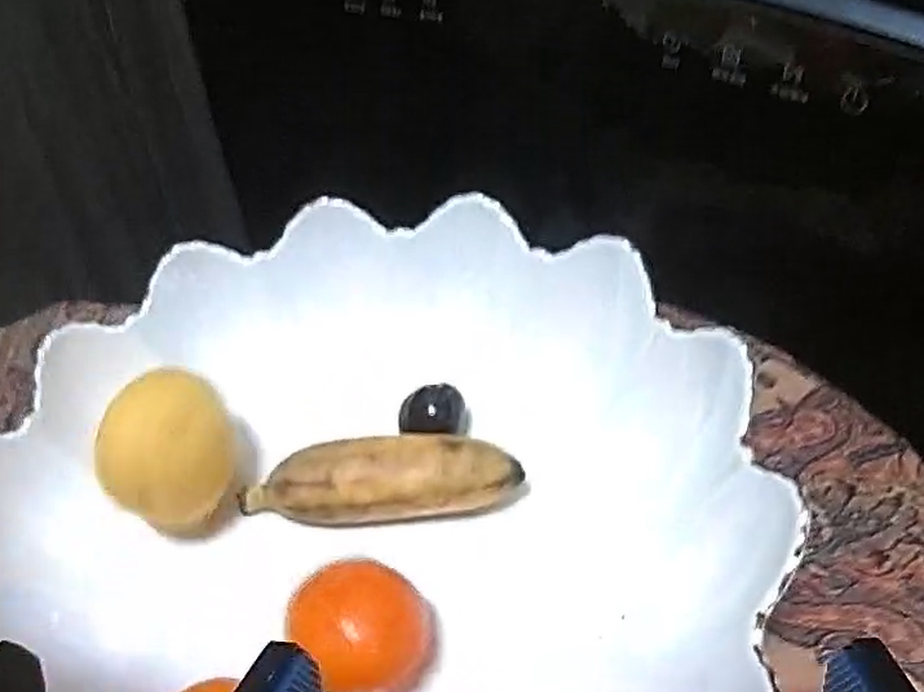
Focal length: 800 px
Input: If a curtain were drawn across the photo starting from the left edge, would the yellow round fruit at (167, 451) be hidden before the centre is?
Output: yes
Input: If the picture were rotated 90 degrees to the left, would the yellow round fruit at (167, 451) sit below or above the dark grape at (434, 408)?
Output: below
